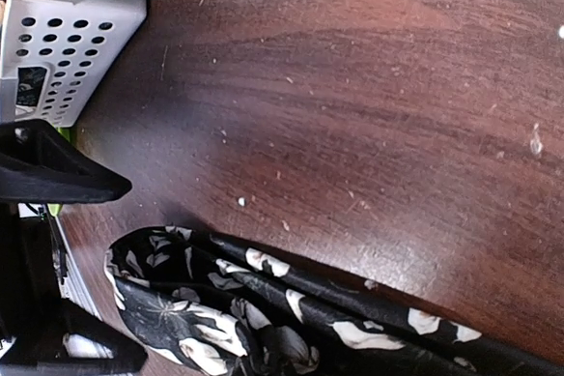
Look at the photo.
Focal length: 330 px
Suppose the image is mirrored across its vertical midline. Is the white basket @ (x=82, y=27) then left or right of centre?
right
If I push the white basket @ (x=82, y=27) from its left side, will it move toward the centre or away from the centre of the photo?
toward the centre
